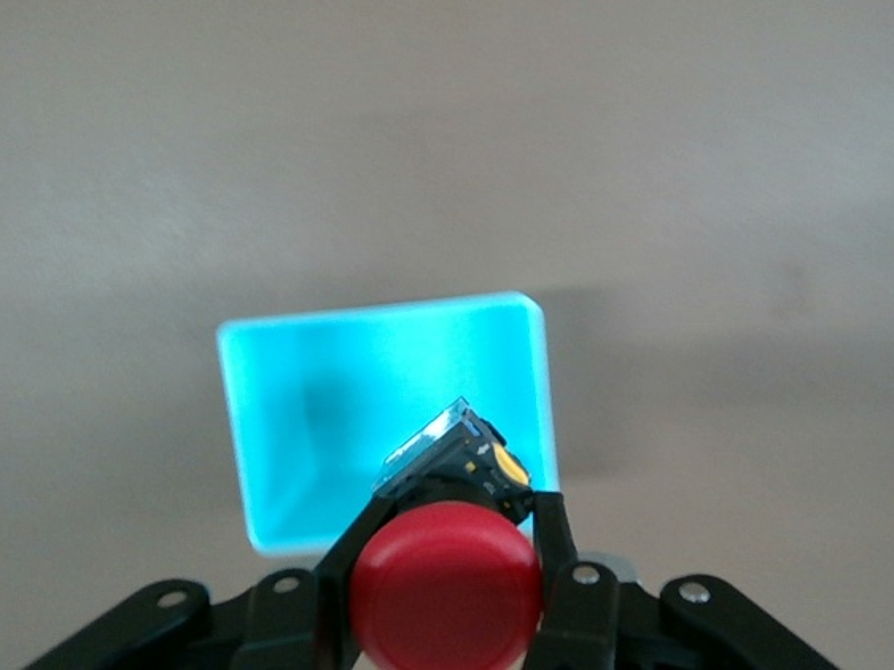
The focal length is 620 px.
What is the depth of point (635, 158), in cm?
33.8
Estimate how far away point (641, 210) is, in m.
0.341
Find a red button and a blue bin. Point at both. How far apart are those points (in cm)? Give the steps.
Red button: pixel (446, 578), depth ≈ 12.5 cm
Blue bin: pixel (330, 390), depth ≈ 35.6 cm
Difference in the image plane ≈ 8.8 cm
Depth difference = 35.6 − 12.5 = 23.1 cm
Distance = √(difference in the image plane² + depth difference²) = √(8.8² + 23.1²) = 24.7 cm
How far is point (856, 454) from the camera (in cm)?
35.6
